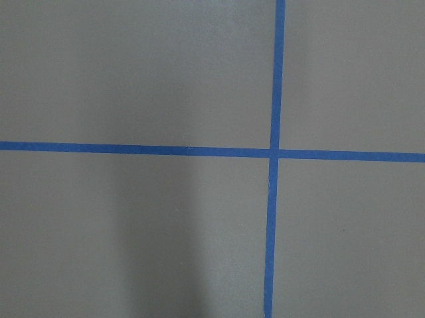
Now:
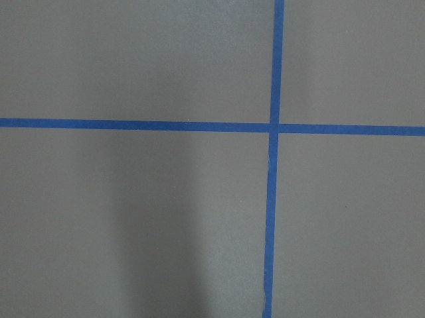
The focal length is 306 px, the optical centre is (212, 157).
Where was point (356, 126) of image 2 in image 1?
[354, 152]
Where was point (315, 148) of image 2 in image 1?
[314, 173]
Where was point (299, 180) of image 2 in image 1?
[299, 204]
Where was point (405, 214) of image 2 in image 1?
[401, 238]
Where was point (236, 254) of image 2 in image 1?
[237, 275]
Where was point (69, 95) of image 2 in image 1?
[75, 120]
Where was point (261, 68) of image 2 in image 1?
[262, 95]
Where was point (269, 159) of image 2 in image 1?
[270, 184]
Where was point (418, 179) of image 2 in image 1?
[414, 204]
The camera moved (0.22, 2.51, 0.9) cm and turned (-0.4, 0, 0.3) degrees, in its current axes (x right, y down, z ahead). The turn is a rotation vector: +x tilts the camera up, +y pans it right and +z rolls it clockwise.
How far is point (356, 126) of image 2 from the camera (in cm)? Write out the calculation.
Match in image 1: (354, 152)
Lens distortion: small
Corrected for the turn = (354, 152) rotated by (0.4, 0, -0.3) degrees = (354, 149)
Parallax in y = 149 - 126 = 23 px
Pixels from centre = 149 - 157 = -8 px
Depth = (focal length * move down - pixels from centre * move ahead) / parallax = (306 * 2.51 - (-8) * 0.9) / 23 = (768.06 - (-7.2)) / 23 = 775.26 / 23 = 33.7 cm
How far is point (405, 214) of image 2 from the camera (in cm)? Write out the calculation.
Match in image 1: (401, 238)
Lens distortion: small
Corrected for the turn = (401, 238) rotated by (0.4, 0, -0.3) degrees = (401, 235)
Parallax in y = 235 - 214 = 21 px
Pixels from centre = 235 - 157 = 78 px
Depth = (focal length * move down - pixels from centre * move ahead) / parallax = (306 * 2.51 - 78 * 0.9) / 21 = (768.06 - 70.2) / 21 = 697.86 / 21 = 33.2 cm
